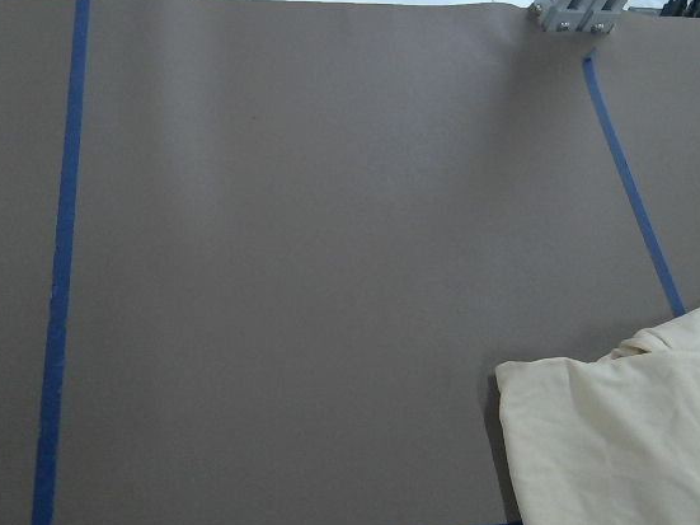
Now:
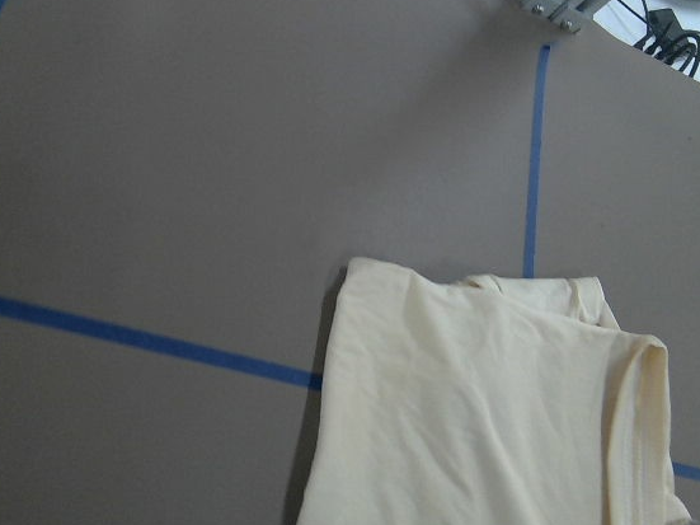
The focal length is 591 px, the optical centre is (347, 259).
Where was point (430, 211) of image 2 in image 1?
[551, 288]
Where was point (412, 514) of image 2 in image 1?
out of view
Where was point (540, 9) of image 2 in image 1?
[566, 25]
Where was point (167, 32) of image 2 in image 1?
[229, 224]
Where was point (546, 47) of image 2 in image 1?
[587, 59]
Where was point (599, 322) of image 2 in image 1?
out of view
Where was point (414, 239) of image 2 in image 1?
[549, 326]
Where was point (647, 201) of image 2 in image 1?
out of view
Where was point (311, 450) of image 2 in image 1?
out of view
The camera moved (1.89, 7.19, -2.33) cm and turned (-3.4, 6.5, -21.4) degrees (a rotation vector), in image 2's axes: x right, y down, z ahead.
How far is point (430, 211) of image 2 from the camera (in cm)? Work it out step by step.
In image 1: (551, 288)
Lens distortion: small
Corrected for the turn = (551, 288) rotated by (3.4, -6.5, 21.4) degrees = (462, 311)
Shift in y = 311 - 211 = 100 px
Pixels from centre = 311 - 259 = 52 px
Depth = (focal length * move down - pixels from centre * move ahead) / shift = (591 * 7.19 - 52 * (-2.33)) / 100 = (4249.29 - (-121.16)) / 100 = 4370.45 / 100 = 43.7 cm
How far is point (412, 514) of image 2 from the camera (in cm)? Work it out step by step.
In image 1: out of view, so can't triangulate
Depth: about 35.6 cm
